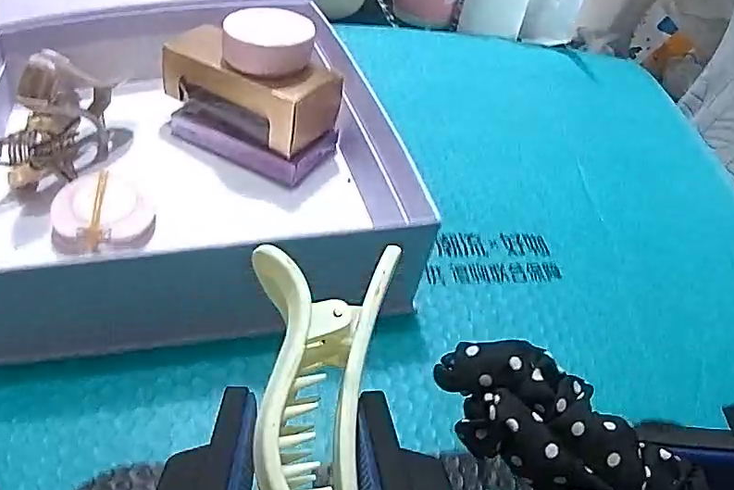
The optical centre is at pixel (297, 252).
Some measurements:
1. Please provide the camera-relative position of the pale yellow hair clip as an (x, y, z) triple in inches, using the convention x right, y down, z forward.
[0.1, 1.0, 4.9]
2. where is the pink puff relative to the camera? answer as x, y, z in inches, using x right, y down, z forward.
[-3.9, -1.0, 10.8]
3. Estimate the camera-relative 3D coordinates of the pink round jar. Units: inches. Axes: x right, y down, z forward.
[-0.6, -4.3, 10.7]
